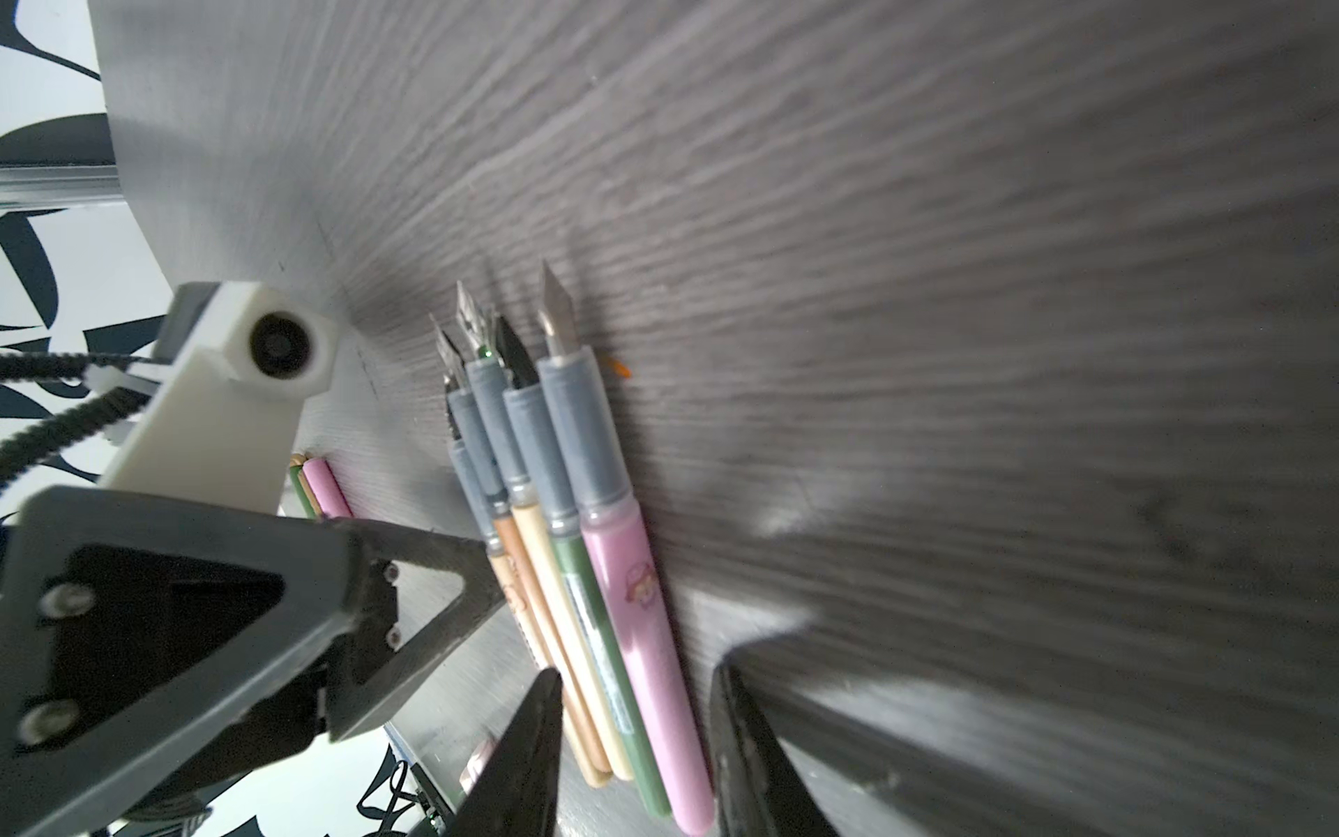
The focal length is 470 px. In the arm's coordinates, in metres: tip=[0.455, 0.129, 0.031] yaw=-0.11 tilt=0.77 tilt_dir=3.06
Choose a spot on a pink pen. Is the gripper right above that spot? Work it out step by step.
Pink pen: at (318, 475)
Going straight down, the gripper lands at: (649, 676)
Offset right in the image ~ -0.275 m
Offset up in the image ~ -0.076 m (measured parallel to the ground, though from here the point appears above the landing spot)
Image right, in the arm's axes = (cos(yaw), sin(yaw)) = (cos(-0.11), sin(-0.11)) = (0.994, -0.110)
Image up, in the arm's axes = (-sin(yaw), cos(yaw)) = (0.110, 0.994)
Move = offset right * image right + offset up * image up = -0.275 * (0.994, -0.110) + (-0.076) * (0.110, 0.994) = (-0.282, -0.045) m
Goal = tip + move = (0.455, 0.129) + (-0.282, -0.045) = (0.173, 0.084) m
Distance to move = sqrt((-0.282)**2 + (-0.045)**2) = 0.286 m
Lined up (within 0.02 m)? 0.286 >= 0.02, so no
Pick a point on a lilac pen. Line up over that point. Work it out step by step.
Lilac pen: at (569, 373)
Going straight down, the gripper lands at: (649, 676)
Offset right in the image ~ -0.017 m
Offset up in the image ~ 0.059 m
Image right, in the arm's axes = (cos(yaw), sin(yaw)) = (cos(-0.11), sin(-0.11)) = (0.994, -0.110)
Image up, in the arm's axes = (-sin(yaw), cos(yaw)) = (0.110, 0.994)
Move = offset right * image right + offset up * image up = -0.017 * (0.994, -0.110) + 0.059 * (0.110, 0.994) = (-0.010, 0.061) m
Goal = tip + move = (0.455, 0.129) + (-0.010, 0.061) = (0.445, 0.190) m
Distance to move = sqrt((-0.010)**2 + 0.061**2) = 0.062 m
Lined up already (within 0.02 m)? 0.062 >= 0.02, so no
